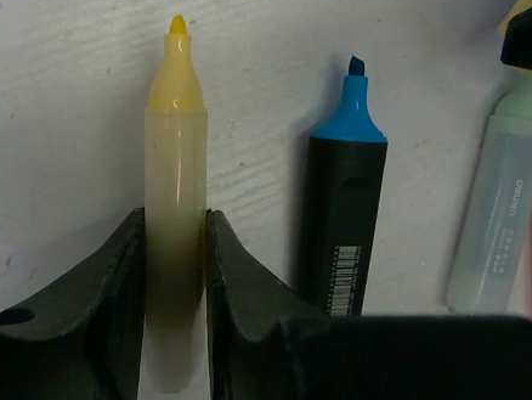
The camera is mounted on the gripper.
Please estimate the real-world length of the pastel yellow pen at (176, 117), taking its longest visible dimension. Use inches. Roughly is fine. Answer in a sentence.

The length of the pastel yellow pen at (176, 117) is about 4 in.

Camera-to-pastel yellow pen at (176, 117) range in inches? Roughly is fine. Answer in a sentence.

The photo places the pastel yellow pen at (176, 117) at a depth of 5 in.

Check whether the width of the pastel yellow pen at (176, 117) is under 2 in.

yes

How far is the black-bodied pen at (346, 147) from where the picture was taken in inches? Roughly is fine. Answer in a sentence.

The camera sees the black-bodied pen at (346, 147) at a depth of 6 in.

